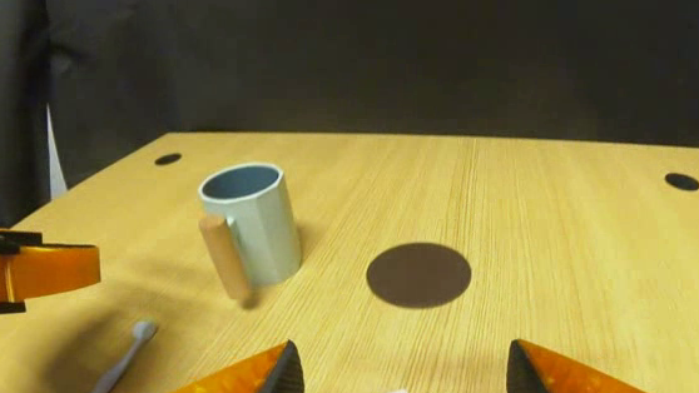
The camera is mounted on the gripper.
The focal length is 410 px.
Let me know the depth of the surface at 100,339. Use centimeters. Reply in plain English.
Along the camera's viewing axis, the surface at 100,339 is 28.2 centimeters out.
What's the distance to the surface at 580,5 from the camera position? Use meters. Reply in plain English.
Seen from the camera, the surface at 580,5 lies at a depth of 0.394 meters.
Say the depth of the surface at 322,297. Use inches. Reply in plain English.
In camera coordinates, the surface at 322,297 has a depth of 12.3 inches.
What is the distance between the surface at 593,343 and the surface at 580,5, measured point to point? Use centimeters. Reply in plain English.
The 3D distance between the surface at 593,343 and the surface at 580,5 comes to 45.3 centimeters.
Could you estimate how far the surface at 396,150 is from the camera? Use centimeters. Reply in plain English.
Measured from the camera, the surface at 396,150 is 55.7 centimeters away.
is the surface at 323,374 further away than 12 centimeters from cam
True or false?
true
